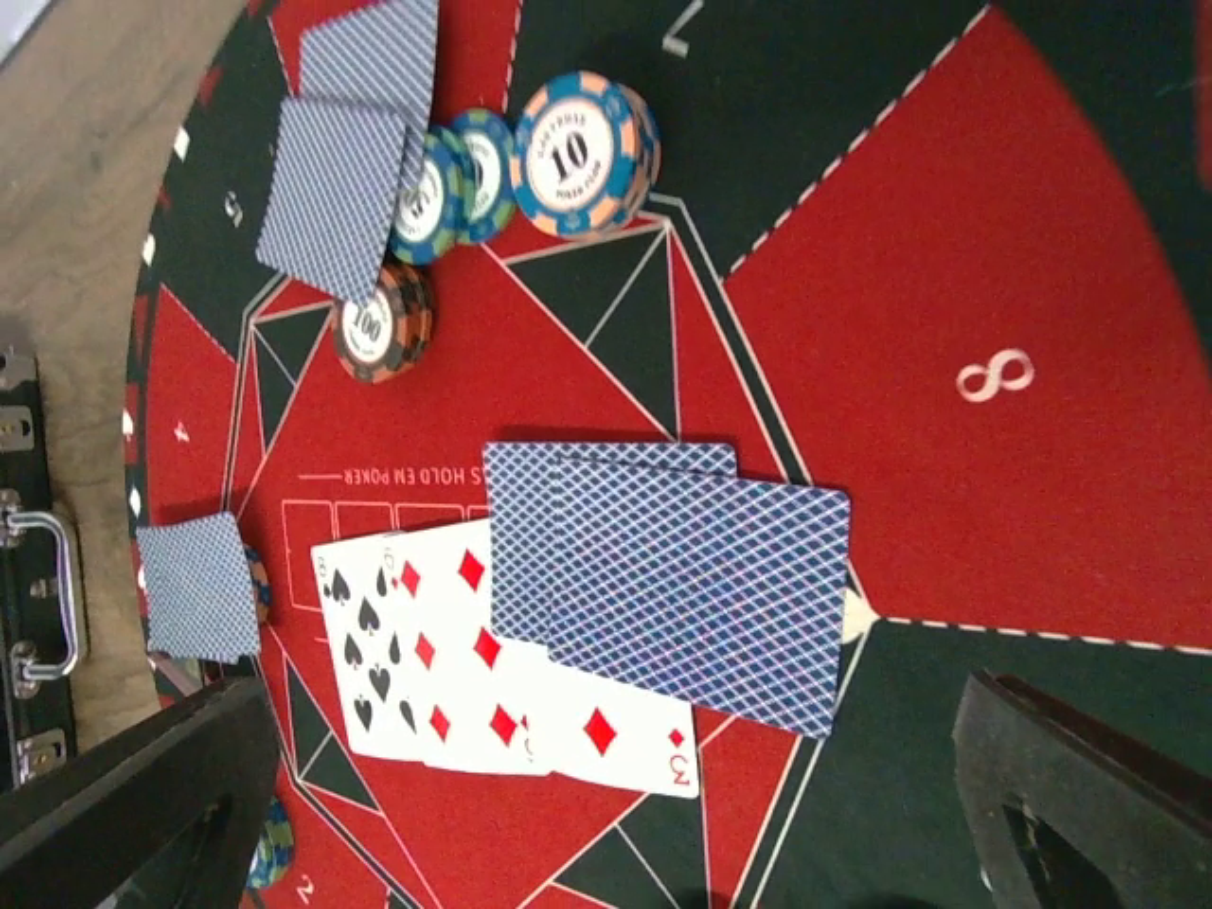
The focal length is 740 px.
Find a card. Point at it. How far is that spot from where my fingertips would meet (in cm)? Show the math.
Where the fingertips would meet: at (614, 721), depth ≈ 9.5 cm
Card: at (701, 586), depth ≈ 19.8 cm
Ahead = object depth - fingertip depth = 19.8 - 9.5 = 10.3 cm
Right of the fingertips ≈ 2.5 cm
Down from the fingertips ≈ 0.1 cm
Total distance = √(ahead² + right² + down²) = √(10.3² + 2.5² + 0.1²) = 10.6 cm
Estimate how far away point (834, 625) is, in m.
0.178
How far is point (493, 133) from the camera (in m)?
0.222
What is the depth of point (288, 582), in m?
0.315
